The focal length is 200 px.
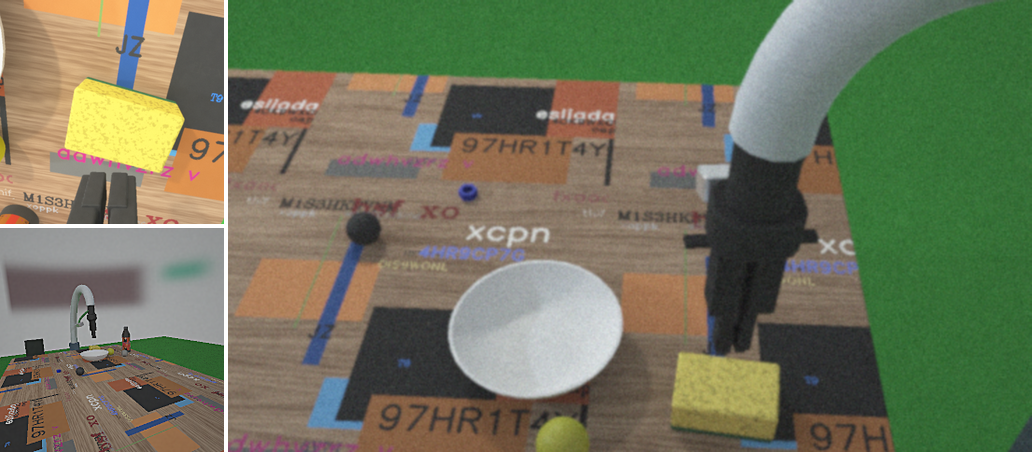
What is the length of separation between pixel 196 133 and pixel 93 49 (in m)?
0.134

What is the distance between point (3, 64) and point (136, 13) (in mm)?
115

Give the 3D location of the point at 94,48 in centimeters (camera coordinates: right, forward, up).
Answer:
(-1.6, 18.0, 5.8)

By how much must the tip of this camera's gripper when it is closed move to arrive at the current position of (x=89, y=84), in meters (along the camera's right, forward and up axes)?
(-0.018, 0.056, 0.066)

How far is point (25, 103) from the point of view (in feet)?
0.692

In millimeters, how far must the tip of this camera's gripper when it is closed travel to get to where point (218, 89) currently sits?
139

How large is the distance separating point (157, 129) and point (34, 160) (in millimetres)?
159

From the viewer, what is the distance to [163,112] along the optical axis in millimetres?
156

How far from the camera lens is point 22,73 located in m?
0.198

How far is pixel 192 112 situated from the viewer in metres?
0.192

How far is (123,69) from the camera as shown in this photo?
18.4 centimetres

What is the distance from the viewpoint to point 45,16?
6.88 inches

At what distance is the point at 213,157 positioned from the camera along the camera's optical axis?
210 mm

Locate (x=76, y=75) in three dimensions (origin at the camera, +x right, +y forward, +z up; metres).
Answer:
(-0.034, 0.192, 0.035)

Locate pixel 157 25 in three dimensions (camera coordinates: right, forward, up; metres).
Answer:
(0.039, 0.166, 0.074)

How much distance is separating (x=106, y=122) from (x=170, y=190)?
0.137 metres

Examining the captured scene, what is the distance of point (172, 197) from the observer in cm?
24.0

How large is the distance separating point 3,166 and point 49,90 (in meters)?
0.123

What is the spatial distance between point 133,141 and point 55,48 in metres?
0.111

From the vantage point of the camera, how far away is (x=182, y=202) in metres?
0.241
